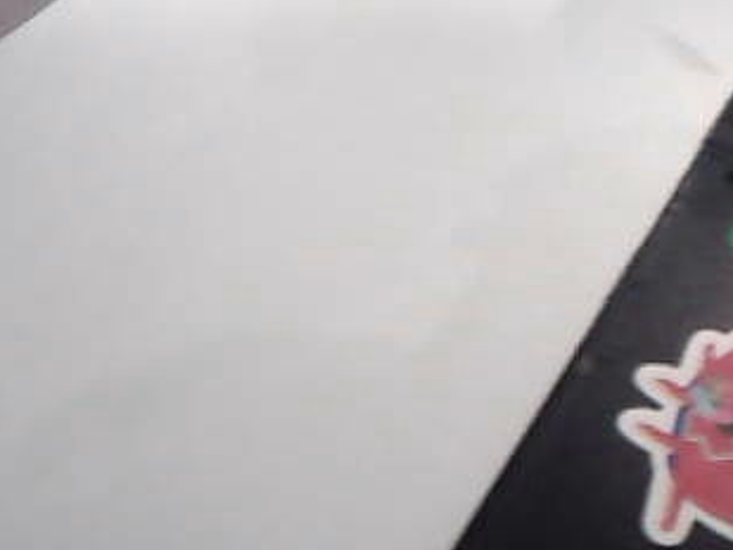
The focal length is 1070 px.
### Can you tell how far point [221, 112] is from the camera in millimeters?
224 mm

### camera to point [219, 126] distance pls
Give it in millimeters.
221 mm

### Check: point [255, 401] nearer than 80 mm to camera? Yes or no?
No

